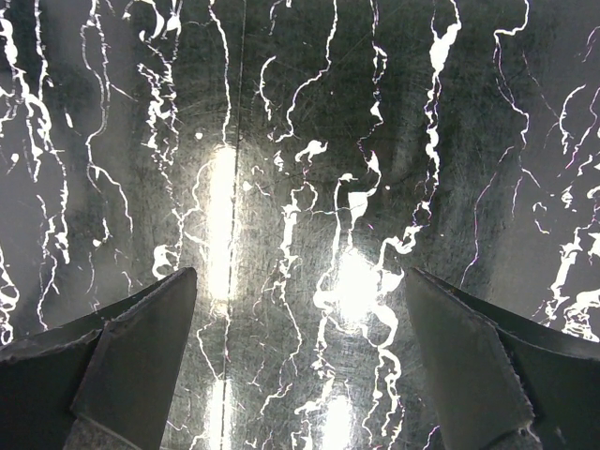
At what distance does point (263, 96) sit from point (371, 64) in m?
0.07

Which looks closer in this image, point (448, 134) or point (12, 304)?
point (448, 134)

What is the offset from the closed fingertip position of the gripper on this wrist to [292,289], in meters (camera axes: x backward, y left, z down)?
(-0.130, 0.007, 0.026)

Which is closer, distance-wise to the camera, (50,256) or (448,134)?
(448,134)

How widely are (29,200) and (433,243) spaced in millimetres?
316

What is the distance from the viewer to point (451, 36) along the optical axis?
221 millimetres

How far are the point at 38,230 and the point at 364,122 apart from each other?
0.898 feet

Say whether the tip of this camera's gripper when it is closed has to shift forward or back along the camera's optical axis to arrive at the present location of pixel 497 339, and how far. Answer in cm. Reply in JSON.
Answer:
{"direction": "back", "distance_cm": 6.9}

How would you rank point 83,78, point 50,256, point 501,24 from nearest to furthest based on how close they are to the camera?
point 501,24, point 83,78, point 50,256

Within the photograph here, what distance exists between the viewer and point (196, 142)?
0.26m

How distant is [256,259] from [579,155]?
225mm

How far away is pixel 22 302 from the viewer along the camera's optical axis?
32.1 centimetres

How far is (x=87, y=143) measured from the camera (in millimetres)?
273

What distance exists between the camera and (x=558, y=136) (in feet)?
0.74

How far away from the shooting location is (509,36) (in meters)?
0.22

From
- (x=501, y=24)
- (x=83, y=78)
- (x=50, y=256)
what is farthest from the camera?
(x=50, y=256)

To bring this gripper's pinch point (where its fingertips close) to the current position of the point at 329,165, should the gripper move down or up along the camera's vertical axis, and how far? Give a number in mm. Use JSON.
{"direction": "up", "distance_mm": 63}

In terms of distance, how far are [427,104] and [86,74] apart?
0.24 metres

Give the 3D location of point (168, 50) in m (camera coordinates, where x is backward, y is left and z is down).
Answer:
(-0.247, 0.092, -0.122)

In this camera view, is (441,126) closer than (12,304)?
Yes

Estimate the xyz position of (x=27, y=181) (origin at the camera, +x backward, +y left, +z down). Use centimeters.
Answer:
(-28.9, 22.0, -3.8)

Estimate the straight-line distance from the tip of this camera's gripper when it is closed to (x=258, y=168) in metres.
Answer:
0.13

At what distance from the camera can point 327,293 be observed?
0.28m

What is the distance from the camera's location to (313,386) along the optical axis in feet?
0.98

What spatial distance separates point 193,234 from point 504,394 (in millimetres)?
241

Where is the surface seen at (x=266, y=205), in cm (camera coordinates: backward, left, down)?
(-26.5, 2.7, -1.7)

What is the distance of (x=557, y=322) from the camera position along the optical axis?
25.6 cm
